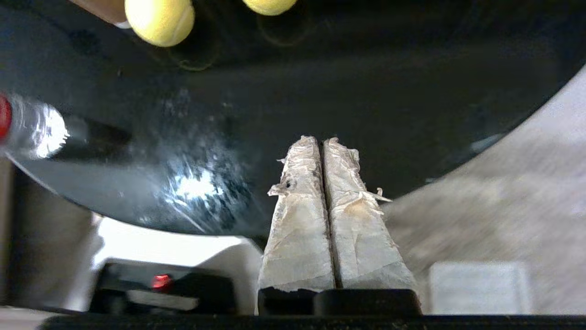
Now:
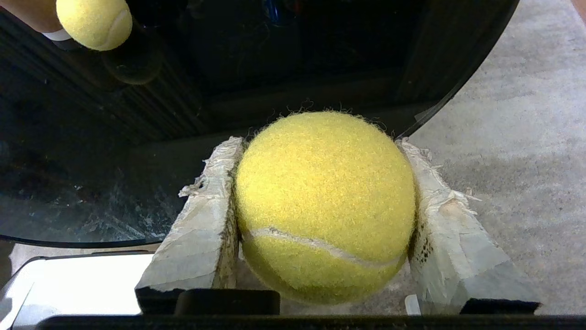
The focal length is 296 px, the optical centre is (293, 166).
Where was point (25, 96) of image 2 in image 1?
[103, 87]
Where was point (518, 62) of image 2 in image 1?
out of view
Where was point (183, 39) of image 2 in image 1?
[242, 37]
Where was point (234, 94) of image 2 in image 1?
[290, 104]
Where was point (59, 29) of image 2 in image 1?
[127, 20]
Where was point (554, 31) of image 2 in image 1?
out of view
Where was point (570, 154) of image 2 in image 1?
out of view
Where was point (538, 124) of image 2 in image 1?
out of view
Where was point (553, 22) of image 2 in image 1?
out of view
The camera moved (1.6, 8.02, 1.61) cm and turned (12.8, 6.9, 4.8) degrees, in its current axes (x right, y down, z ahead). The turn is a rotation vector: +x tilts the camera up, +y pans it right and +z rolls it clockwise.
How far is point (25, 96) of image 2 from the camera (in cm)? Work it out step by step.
Same point in image 1: (103, 87)
Lens distortion: small
Corrected for the turn = (103, 87) rotated by (-12.8, -6.9, -4.8) degrees = (51, 169)
Shift in y = 169 - 96 = 73 px
Pixels from centre = 169 - 166 = 3 px
Depth = (focal length * move down - pixels from centre * move ahead) / shift = (296 * 8.02 - 3 * 1.61) / 73 = (2373.92 - 4.83) / 73 = 2369.09 / 73 = 32.5 cm
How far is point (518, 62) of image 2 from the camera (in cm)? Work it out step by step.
Same point in image 1: out of view, so can't triangulate
Estimated depth ~ 75.0 cm
